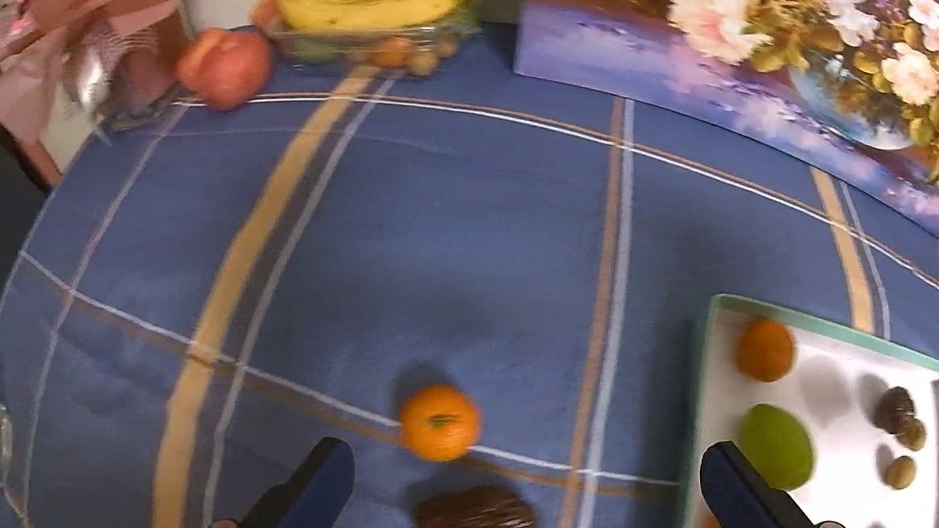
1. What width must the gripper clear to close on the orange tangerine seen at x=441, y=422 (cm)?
3.8cm
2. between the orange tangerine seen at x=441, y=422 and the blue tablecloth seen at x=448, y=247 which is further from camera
The blue tablecloth
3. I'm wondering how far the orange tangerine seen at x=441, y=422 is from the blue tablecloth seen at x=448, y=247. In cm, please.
10.8cm
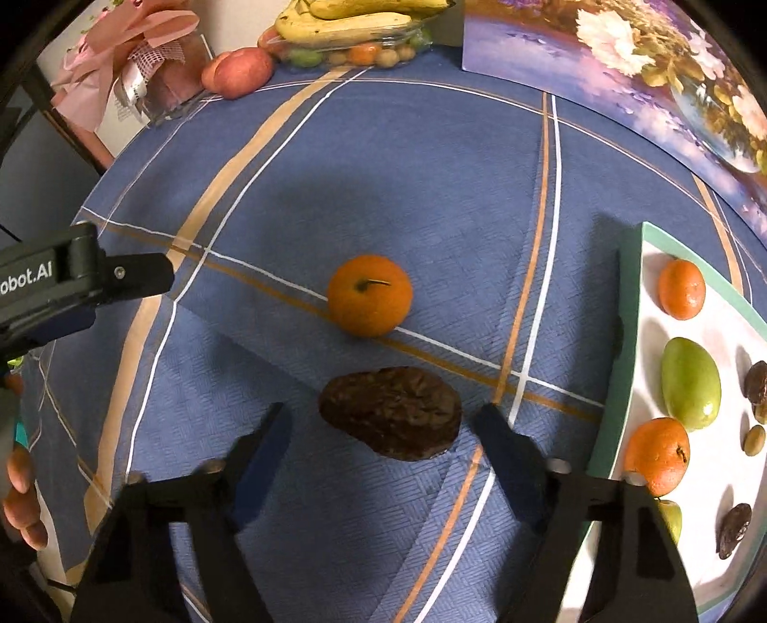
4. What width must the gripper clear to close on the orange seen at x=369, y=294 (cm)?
3.6cm
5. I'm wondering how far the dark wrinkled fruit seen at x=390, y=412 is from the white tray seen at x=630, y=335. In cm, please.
11.6cm
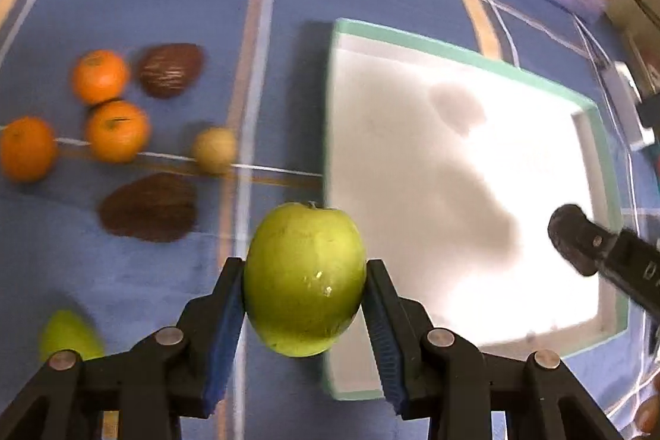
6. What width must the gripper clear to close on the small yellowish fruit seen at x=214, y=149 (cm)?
2.6cm
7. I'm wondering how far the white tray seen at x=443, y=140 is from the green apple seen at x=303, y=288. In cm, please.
20.3cm
